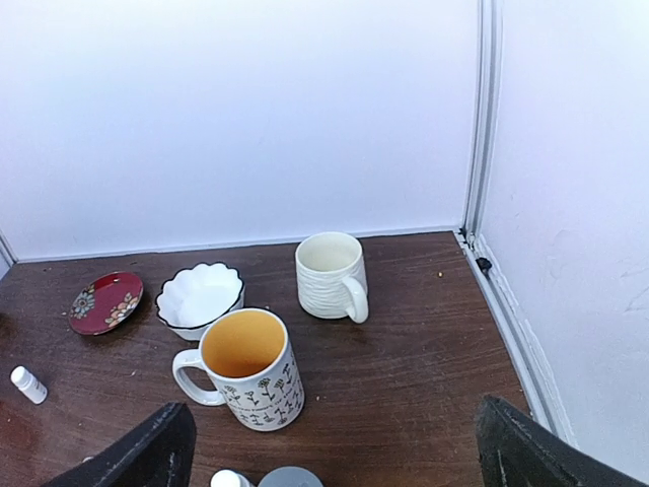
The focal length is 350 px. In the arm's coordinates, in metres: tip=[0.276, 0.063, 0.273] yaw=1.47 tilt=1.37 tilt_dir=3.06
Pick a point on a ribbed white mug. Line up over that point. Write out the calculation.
Ribbed white mug: at (332, 281)
Spot straight below the gripper: below the picture
Gap right in the picture: about -0.016 m
Gap up in the picture: about 0.284 m
Picture right, in the arm's axes = (cos(yaw), sin(yaw)) = (cos(1.47), sin(1.47)) = (0.101, 0.995)
Picture up, in the arm's axes = (-sin(yaw), cos(yaw)) = (-0.995, 0.101)
Move = gap right * picture right + gap up * picture up = -0.016 * (0.101, 0.995) + 0.284 * (-0.995, 0.101) = (-0.284, 0.013) m
Target = tip + move = (0.276, 0.063) + (-0.284, 0.013) = (-0.008, 0.076) m
Length of the move = sqrt((-0.284)^2 + 0.013^2) = 0.284 m
Already lined up (within 0.02 m)? 0.284 >= 0.02, so no
